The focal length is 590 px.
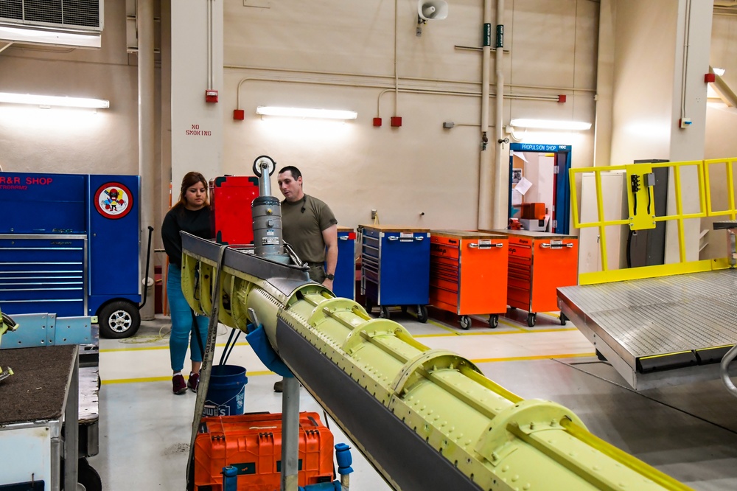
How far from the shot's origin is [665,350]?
10.5 feet

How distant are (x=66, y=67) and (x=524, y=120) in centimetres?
629

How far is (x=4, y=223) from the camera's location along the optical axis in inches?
222

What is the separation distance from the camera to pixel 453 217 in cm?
881

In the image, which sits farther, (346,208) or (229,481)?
(346,208)

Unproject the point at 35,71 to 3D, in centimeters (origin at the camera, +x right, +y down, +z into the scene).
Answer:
(-404, -210, 716)

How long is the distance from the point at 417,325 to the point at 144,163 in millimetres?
3804

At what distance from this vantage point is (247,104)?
25.6 ft

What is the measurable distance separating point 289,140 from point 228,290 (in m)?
5.54

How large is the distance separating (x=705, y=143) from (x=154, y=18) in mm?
8764

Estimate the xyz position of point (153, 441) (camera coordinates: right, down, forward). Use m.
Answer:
(-1.30, 1.19, 3.59)

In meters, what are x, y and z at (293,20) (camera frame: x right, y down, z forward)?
(-1.01, -3.03, 7.95)

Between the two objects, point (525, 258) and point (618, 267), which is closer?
point (525, 258)

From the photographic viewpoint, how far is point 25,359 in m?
2.14

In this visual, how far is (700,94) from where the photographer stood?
321 inches

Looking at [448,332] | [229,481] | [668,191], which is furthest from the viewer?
[668,191]

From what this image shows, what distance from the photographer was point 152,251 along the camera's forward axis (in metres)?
7.05

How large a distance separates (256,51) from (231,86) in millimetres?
577

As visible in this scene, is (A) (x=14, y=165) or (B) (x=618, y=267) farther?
(B) (x=618, y=267)

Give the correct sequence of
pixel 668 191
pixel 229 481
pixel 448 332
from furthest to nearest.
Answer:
pixel 668 191
pixel 448 332
pixel 229 481

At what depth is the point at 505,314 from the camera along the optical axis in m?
8.04

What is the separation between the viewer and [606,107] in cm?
931

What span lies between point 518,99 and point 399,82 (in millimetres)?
1920
